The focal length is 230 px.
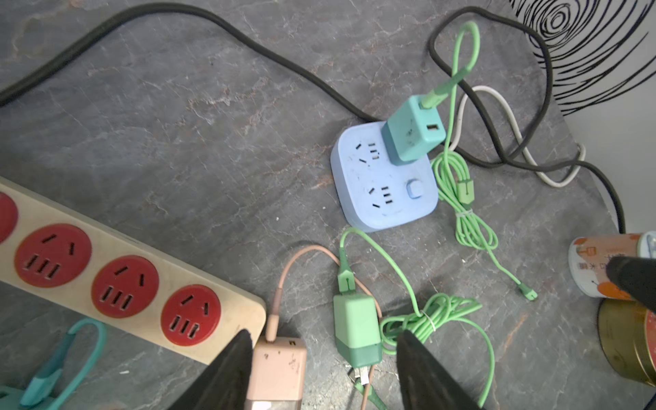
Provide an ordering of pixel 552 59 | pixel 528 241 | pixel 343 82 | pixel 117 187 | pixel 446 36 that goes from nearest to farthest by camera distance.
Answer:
pixel 117 187 → pixel 343 82 → pixel 528 241 → pixel 446 36 → pixel 552 59

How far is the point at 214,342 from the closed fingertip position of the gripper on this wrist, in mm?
106

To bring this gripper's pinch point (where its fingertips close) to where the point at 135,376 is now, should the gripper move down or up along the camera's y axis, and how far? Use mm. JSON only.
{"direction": "down", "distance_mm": 64}

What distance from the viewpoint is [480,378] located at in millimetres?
238

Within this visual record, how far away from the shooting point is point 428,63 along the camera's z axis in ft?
1.013

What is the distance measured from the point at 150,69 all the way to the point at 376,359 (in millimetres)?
305

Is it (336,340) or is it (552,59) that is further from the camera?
(552,59)

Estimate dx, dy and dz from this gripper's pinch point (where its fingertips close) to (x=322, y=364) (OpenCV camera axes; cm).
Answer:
(-0.3, 7.8, 10.5)

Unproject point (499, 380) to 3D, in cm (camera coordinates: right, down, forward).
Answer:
(18.6, 17.2, 24.4)

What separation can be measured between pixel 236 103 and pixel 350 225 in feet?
0.525

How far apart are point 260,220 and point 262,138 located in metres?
0.077

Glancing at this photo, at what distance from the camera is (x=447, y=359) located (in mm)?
233

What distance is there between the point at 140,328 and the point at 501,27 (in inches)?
22.53

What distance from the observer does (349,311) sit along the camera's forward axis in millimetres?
177

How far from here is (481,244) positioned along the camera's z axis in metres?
0.245

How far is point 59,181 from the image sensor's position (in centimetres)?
17.6

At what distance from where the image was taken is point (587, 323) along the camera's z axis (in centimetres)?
29.3

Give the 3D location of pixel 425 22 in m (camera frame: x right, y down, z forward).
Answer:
(0.141, -0.246, 0.324)

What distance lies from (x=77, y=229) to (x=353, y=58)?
11.65 inches

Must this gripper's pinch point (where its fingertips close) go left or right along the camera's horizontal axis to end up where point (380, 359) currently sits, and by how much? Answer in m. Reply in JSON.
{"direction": "right", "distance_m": 0.042}

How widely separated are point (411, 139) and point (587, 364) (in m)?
0.352

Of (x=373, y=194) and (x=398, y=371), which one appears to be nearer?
(x=398, y=371)

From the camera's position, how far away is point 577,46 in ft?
1.236

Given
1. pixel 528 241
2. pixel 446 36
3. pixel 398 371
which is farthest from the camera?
pixel 446 36

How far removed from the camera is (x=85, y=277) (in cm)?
14.5

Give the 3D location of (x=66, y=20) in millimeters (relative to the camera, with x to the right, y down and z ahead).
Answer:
(-226, -153, 200)
